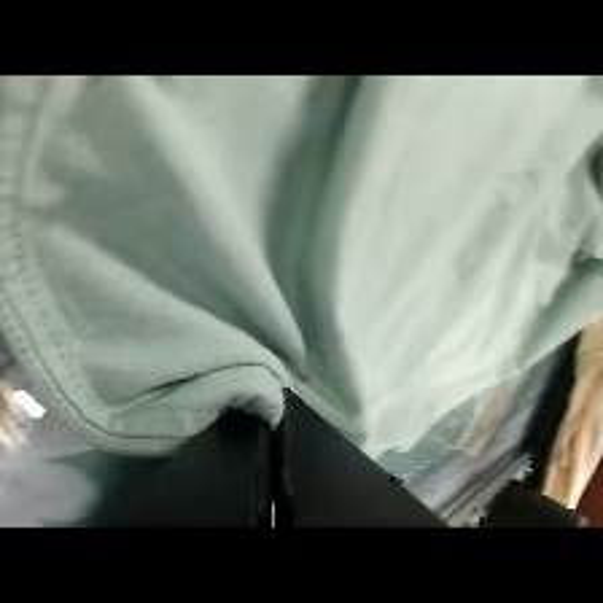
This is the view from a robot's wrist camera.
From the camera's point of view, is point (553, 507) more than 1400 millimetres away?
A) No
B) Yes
A

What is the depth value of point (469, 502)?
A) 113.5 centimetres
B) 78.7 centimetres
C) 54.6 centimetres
C

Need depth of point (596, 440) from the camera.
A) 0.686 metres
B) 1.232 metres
A

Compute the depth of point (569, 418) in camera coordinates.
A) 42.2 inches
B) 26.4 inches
B

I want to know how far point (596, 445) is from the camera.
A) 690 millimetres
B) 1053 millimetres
A

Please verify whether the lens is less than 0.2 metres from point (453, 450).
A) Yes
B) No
B

